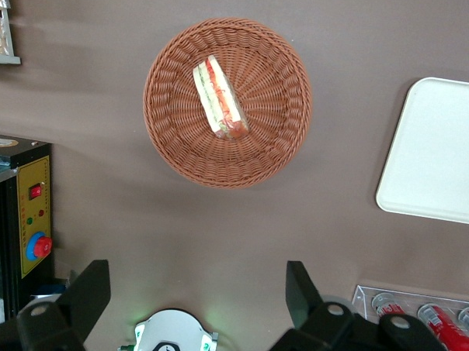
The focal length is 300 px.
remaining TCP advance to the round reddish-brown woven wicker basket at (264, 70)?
about 41 cm
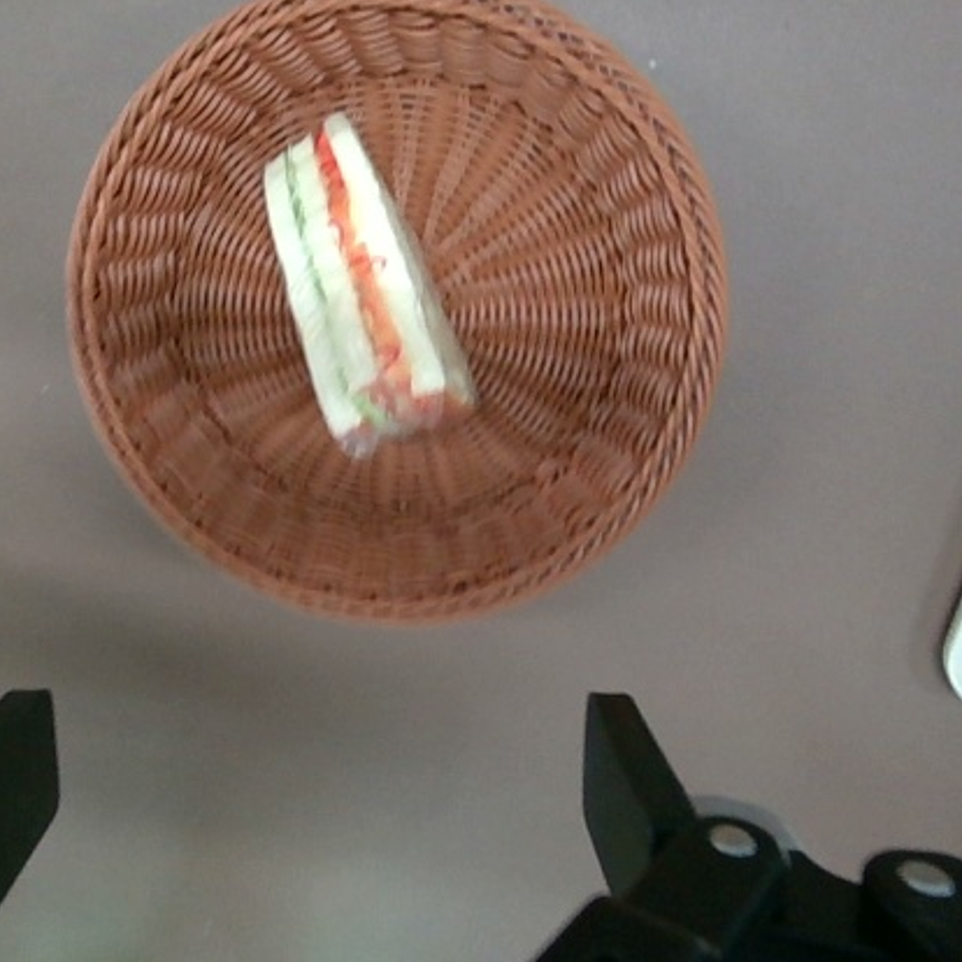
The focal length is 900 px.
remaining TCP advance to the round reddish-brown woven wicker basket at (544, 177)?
about 28 cm
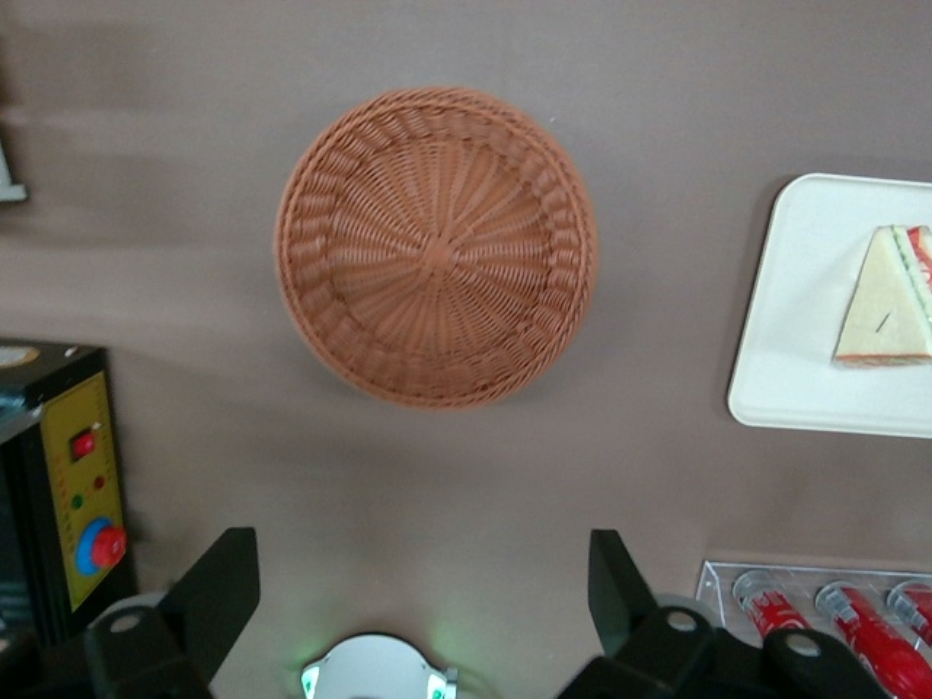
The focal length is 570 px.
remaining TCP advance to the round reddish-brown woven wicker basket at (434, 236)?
about 41 cm
